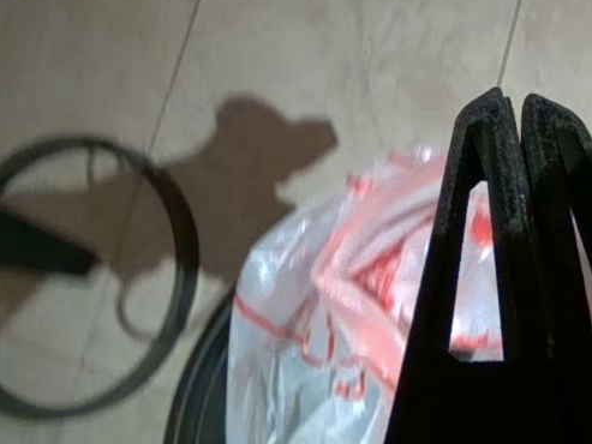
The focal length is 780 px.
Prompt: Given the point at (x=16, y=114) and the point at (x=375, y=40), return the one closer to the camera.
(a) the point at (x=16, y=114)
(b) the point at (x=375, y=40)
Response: b

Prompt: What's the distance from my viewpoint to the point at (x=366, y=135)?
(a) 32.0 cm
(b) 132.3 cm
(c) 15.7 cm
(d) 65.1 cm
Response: d

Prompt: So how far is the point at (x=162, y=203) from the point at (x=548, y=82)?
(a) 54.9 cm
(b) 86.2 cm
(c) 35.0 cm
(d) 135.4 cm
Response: c

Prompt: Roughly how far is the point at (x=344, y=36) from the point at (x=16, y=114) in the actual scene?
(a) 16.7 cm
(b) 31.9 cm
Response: b

